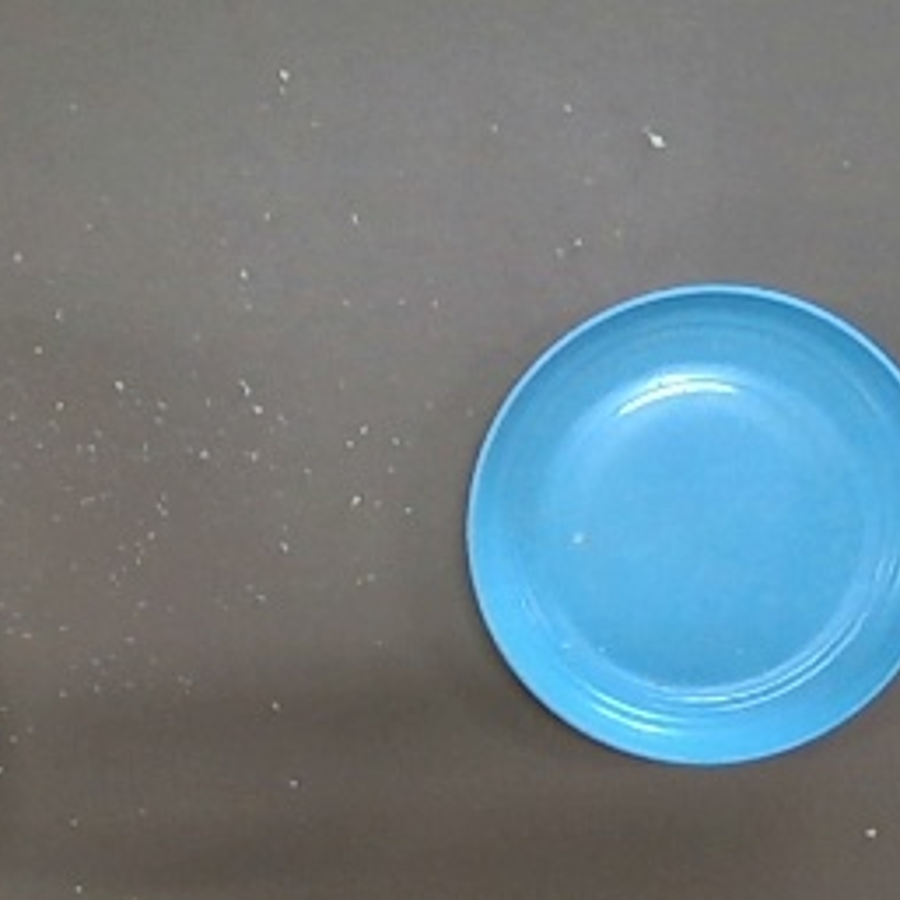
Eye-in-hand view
**Question:** The blue plate at (712, 527) would fall on which page of a book spread, left or right, if the image is printed as-is?
**Answer:** right

**Question:** To group a napkin with the blue plate at (712, 527), which side of the photo, right or left, should it be placed on?
**Answer:** right

